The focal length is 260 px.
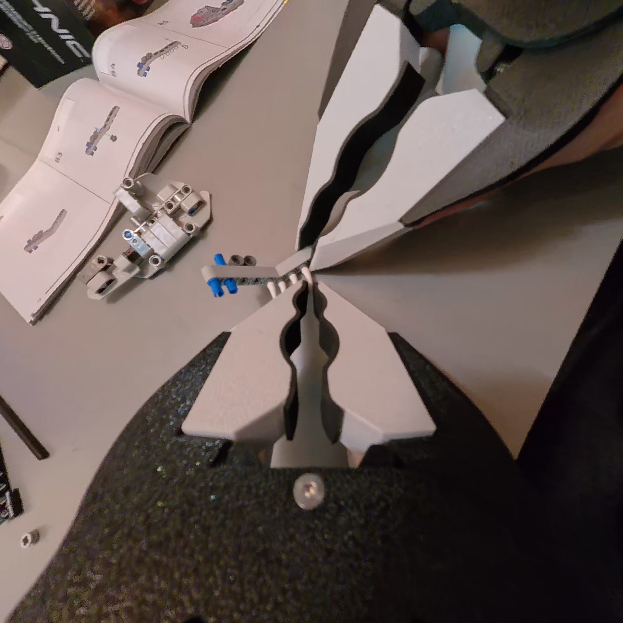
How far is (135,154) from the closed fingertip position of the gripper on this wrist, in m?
0.170

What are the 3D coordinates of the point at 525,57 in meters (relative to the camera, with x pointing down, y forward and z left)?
(-0.068, 0.069, -0.057)

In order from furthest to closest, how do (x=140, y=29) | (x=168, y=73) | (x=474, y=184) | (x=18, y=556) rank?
(x=140, y=29) > (x=168, y=73) > (x=18, y=556) > (x=474, y=184)

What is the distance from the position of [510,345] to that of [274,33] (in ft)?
0.962

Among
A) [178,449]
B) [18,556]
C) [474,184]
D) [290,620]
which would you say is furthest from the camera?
[18,556]

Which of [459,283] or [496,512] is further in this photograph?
[459,283]

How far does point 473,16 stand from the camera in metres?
0.075

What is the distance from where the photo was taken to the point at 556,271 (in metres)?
0.131

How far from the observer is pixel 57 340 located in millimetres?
186

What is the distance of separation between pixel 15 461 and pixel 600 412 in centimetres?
33.3

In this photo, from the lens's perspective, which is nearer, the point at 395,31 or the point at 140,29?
the point at 395,31

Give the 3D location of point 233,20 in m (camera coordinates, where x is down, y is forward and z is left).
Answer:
(-0.257, 0.231, 0.069)

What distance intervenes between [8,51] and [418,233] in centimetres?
40.5

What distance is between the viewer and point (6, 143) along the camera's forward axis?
0.854ft

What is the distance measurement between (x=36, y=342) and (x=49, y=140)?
18.6 cm

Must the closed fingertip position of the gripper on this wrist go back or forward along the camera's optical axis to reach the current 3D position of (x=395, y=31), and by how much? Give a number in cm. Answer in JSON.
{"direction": "back", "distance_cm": 6.3}

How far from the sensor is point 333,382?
3.05 inches

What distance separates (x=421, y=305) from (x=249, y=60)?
24.4 centimetres

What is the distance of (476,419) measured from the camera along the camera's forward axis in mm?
67

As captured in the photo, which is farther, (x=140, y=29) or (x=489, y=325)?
(x=140, y=29)

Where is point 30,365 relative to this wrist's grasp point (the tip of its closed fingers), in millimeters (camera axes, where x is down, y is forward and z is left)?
(53, 33, 200)

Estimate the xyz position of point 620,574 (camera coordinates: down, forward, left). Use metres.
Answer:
(0.112, 0.112, -0.132)

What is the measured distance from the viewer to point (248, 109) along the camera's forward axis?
20.3 cm

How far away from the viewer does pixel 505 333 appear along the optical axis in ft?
0.423

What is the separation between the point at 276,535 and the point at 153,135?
0.253 meters

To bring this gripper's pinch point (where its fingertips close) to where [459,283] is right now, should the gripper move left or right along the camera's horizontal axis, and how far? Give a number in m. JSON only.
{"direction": "right", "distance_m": 0.079}

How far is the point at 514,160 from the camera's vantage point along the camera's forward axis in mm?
75
